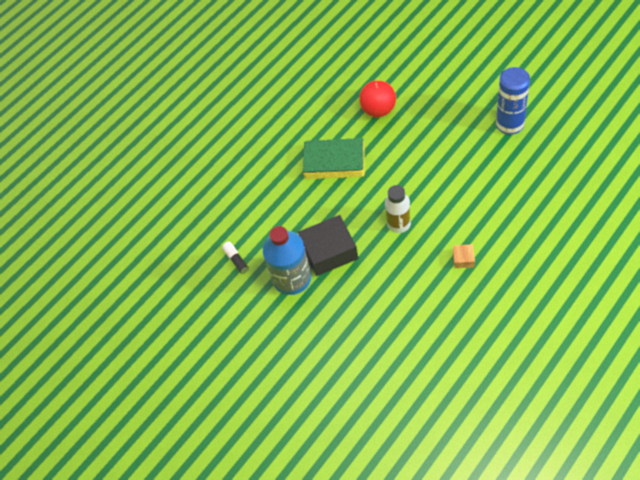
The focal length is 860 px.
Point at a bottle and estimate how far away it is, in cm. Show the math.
Pixel: (286, 261)
Edge pixels: (267, 266), (305, 254)
Span in the image = sqrt((305 - 267)^2 + (266 - 254)^2) = 40 px
Real span ≈ 6.6 cm
Distance = focal length * real span / span in the image = 860 * 6.6 / 40 = 141.9 cm
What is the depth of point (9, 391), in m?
1.457
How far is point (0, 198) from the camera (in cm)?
168.4
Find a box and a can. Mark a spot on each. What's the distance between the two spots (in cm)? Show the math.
Box: pixel (328, 245), depth ≈ 148.3 cm
Can: pixel (512, 100), depth ≈ 153.1 cm
Gap in the image plane ≈ 41.9 cm
Depth gap = 153.1 - 148.3 = 4.8 cm
Distance = sqrt(gap in the image plane^2 + depth gap^2) = sqrt(41.9^2 + 4.8^2) = 42.2 cm
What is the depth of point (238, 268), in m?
1.515
